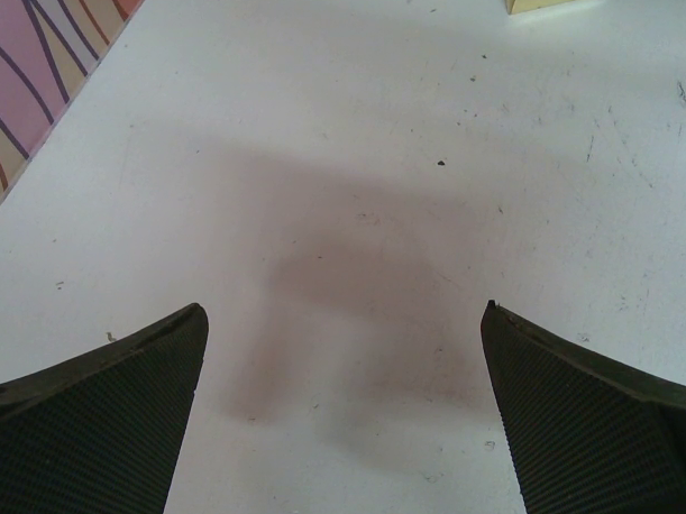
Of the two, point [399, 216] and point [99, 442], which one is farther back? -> I'd go with point [399, 216].
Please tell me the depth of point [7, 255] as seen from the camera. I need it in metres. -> Around 0.220 metres.
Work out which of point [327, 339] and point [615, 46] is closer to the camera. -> The nearer one is point [327, 339].
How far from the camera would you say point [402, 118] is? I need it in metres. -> The depth is 0.224 metres.
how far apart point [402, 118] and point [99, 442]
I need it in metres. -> About 0.192 metres apart.
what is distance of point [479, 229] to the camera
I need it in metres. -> 0.200 metres from the camera.
